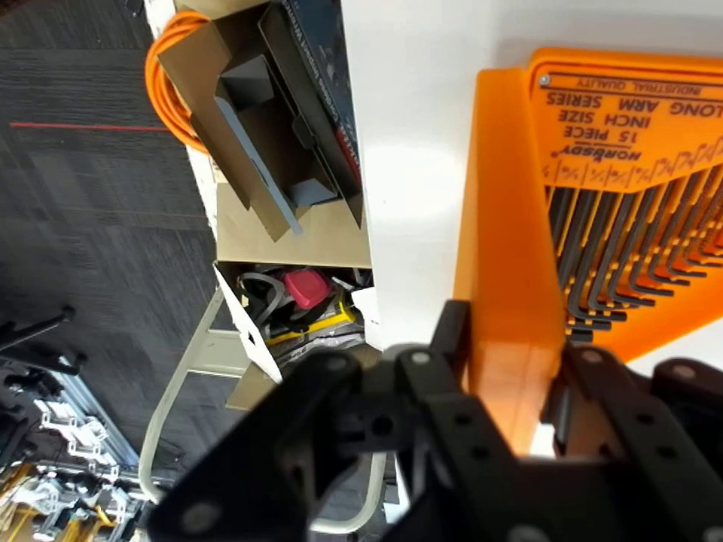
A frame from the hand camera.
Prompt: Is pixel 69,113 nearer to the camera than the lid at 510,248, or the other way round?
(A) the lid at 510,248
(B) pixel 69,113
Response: (A)

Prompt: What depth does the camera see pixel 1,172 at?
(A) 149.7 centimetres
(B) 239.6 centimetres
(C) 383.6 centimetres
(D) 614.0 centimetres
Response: (B)

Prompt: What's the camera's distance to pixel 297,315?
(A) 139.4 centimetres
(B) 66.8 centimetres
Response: (A)

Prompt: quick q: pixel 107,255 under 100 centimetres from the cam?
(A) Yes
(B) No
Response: (B)

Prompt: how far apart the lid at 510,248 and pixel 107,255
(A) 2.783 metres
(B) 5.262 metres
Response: (A)

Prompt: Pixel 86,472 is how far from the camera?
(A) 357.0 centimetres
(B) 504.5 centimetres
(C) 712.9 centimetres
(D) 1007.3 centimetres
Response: (B)

